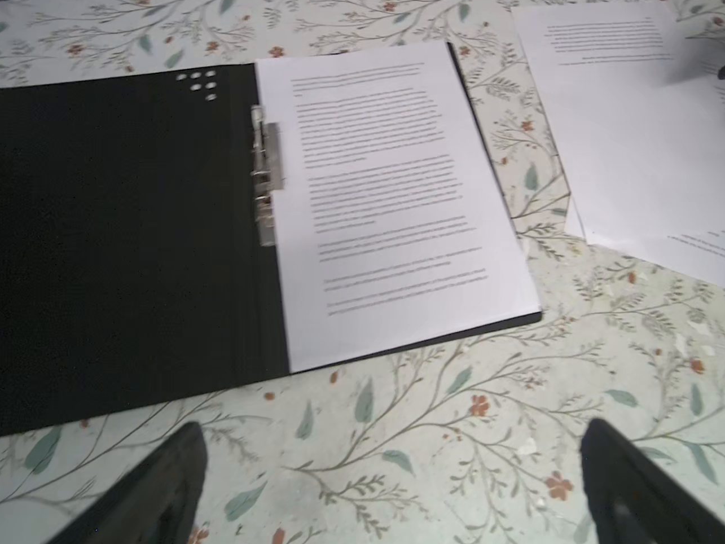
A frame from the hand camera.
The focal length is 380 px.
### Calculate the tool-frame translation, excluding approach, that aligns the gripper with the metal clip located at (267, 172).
left 113 mm; down 31 mm

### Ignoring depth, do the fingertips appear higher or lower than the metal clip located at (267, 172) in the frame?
lower

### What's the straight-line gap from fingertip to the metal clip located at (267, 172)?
301 mm

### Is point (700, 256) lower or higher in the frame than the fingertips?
higher

